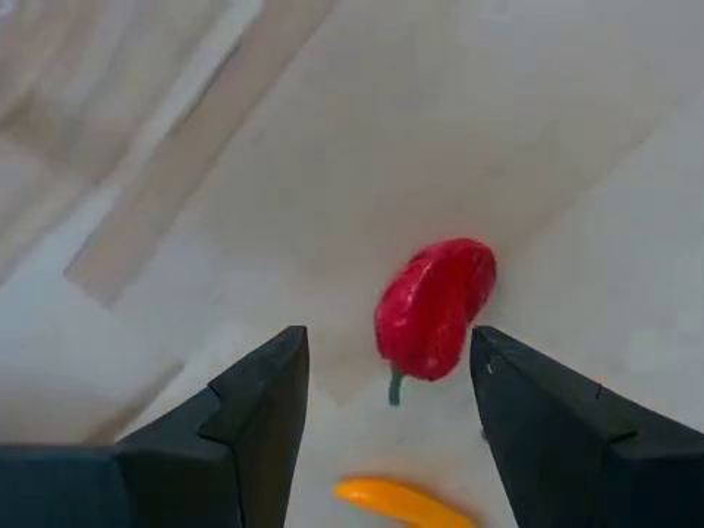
What's the depth of the point at 90,308 in this frame? Use centimeters. Number only.
Answer: 14
What's the extra depth of the point at 481,38 beyond the point at 514,473? Use centimeters. Number only.
Answer: 3
Which sits further from the lens, the point at 191,140 or the point at 144,342?
Answer: point at 144,342
